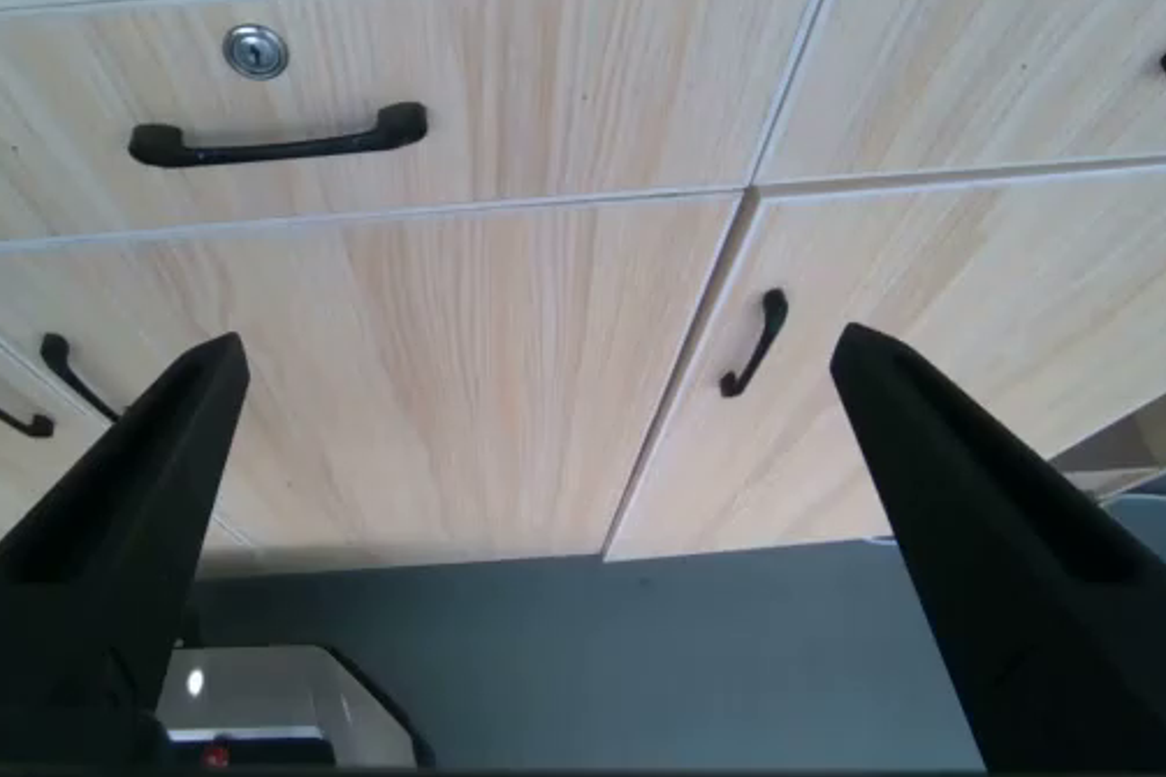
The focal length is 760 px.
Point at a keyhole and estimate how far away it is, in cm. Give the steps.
Position in the image: (253, 54)
Endpoints: (223, 52), (288, 52)
Apparent size = 288 - 223 = 65 px
Real size ≈ 2.5 cm
Depth = focal length · real size / apparent size = 760 · 2.5 / 65 = 29.2 cm
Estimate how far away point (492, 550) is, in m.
1.067
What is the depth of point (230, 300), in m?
0.466
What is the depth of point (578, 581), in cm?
109.0
